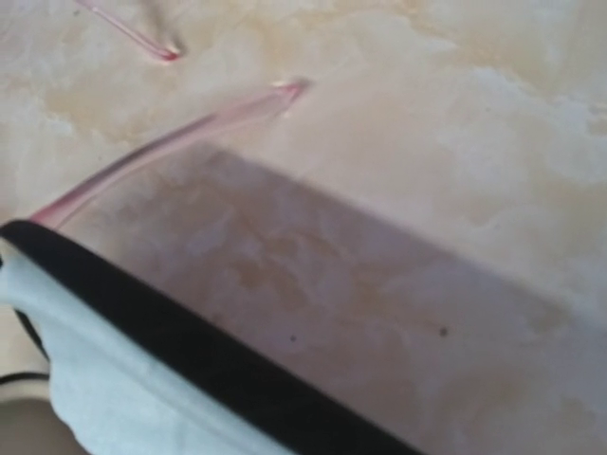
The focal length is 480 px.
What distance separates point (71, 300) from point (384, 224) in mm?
77

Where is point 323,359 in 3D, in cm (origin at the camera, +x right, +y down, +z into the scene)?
(0.6, 3.4, 12.2)

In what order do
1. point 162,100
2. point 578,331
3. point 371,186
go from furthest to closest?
1. point 162,100
2. point 371,186
3. point 578,331

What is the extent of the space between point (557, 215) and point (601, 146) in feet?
0.073

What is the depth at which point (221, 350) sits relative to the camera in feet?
0.274

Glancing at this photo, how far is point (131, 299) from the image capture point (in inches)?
3.53

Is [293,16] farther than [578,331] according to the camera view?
Yes

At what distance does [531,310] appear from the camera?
0.109 m

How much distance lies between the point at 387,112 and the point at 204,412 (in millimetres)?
91

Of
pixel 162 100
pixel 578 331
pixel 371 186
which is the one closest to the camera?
pixel 578 331

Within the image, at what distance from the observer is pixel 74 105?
16.6cm

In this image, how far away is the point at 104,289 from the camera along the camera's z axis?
91mm

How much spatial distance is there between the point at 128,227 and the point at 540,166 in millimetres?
121

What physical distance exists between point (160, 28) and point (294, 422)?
0.141 meters

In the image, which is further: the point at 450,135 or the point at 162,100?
the point at 162,100

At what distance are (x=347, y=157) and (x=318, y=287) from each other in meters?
0.036

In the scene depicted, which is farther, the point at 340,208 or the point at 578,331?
the point at 340,208

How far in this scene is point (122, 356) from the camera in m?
0.086

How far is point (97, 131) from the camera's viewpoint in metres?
0.159

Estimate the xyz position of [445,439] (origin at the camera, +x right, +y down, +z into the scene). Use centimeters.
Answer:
(3.6, 5.2, 11.0)

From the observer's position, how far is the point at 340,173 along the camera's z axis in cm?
13.0

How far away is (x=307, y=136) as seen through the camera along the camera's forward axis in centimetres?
13.5

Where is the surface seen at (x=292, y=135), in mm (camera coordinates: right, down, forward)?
(-2, -26, 137)
